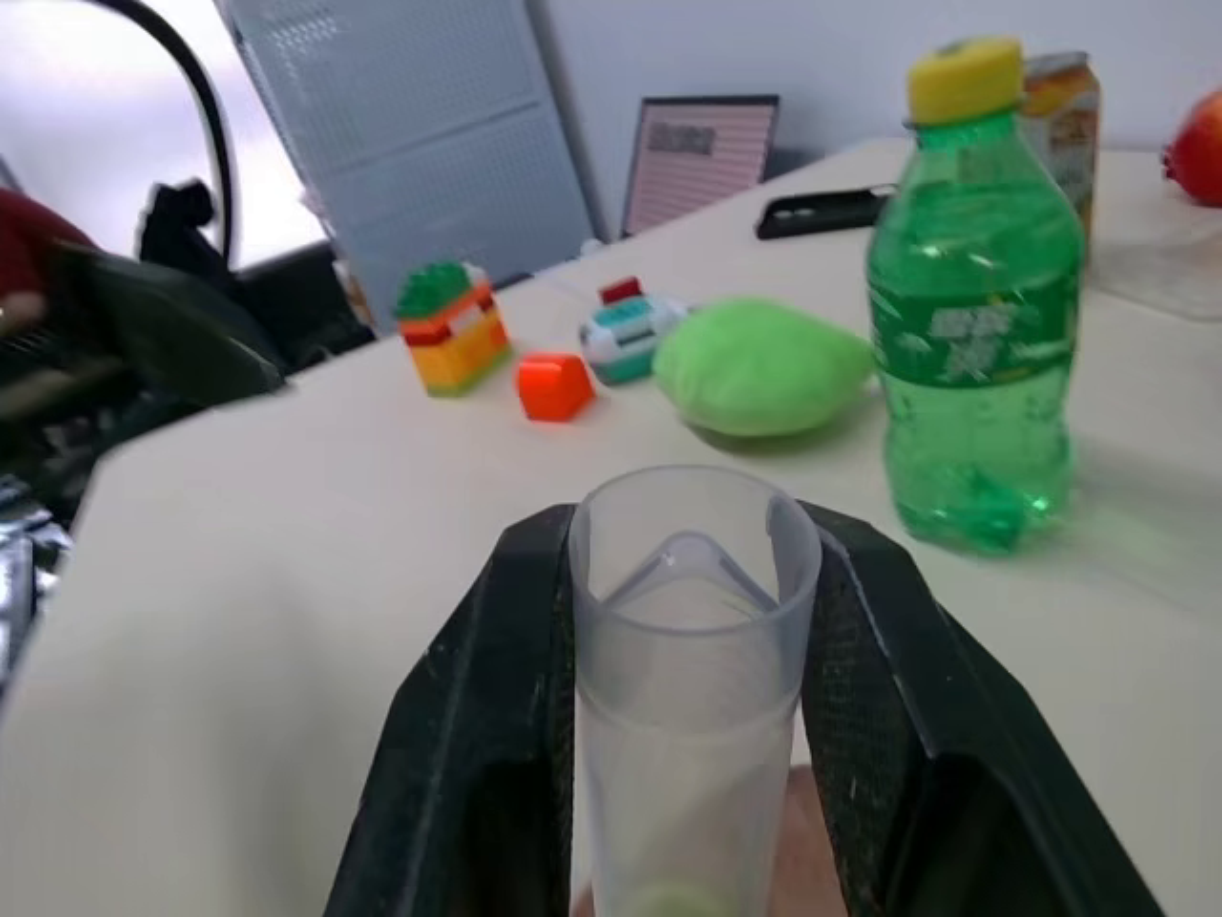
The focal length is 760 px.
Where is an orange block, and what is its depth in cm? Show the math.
Location: (554, 381)
Edges: (518, 387), (592, 387)
Size in pixels = 592 - 518 = 74 px
True size ≈ 4.7 cm
Depth = focal length · true size / size in pixels = 760 · 4.7 / 74 = 48.3 cm
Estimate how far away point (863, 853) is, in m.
0.068
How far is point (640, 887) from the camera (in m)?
0.101
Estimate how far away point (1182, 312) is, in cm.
37.6
